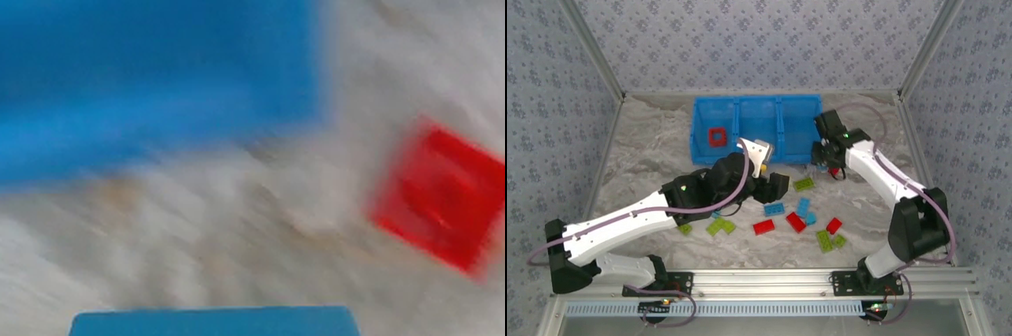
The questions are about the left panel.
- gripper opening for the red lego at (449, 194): 3.4 centimetres
